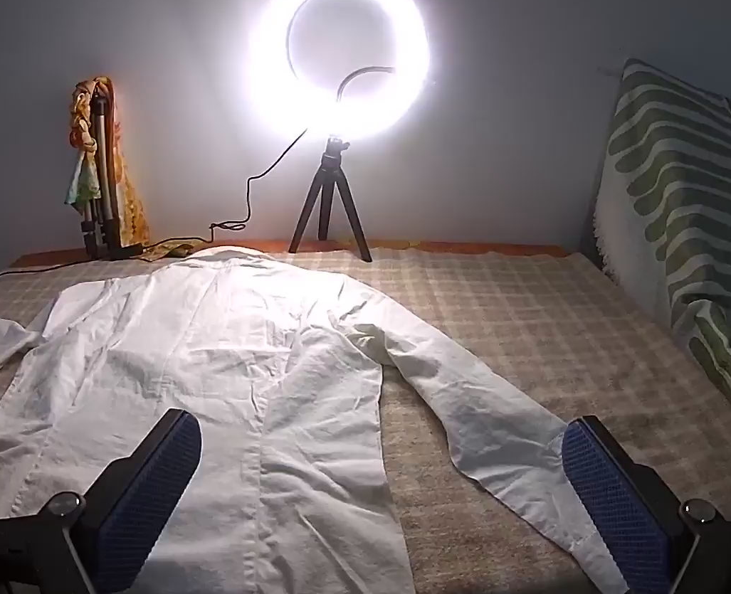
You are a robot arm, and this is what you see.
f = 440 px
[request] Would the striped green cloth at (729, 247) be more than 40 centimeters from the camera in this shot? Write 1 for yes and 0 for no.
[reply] 1
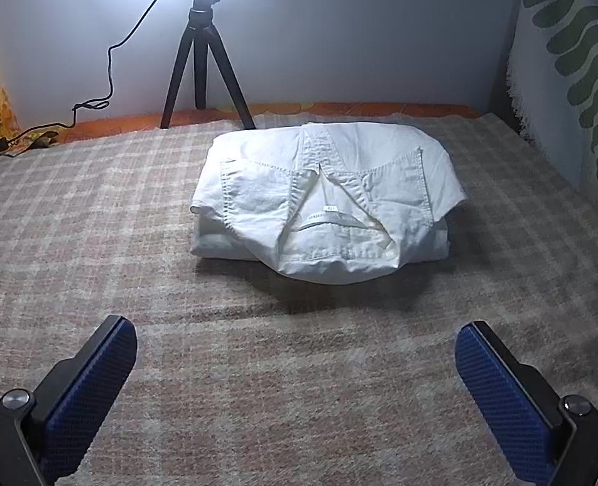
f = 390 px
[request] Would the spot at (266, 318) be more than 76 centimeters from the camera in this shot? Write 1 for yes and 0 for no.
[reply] 0
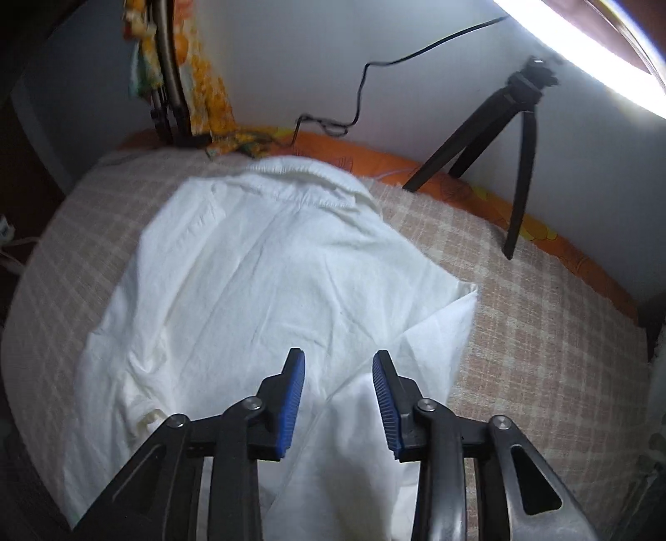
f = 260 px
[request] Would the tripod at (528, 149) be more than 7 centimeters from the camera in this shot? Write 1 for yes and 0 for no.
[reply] 1
